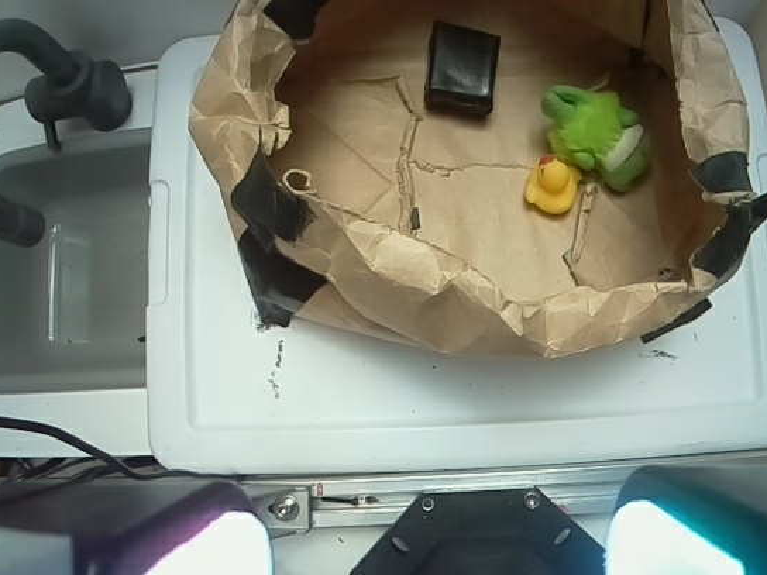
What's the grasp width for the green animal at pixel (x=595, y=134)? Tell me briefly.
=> The green animal at pixel (x=595, y=134) has a width of 5.0cm.
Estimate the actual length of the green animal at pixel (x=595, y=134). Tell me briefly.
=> The longest measurement of the green animal at pixel (x=595, y=134) is around 7.3cm.
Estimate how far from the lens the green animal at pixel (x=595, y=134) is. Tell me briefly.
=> From the lens, the green animal at pixel (x=595, y=134) is about 26.8cm away.
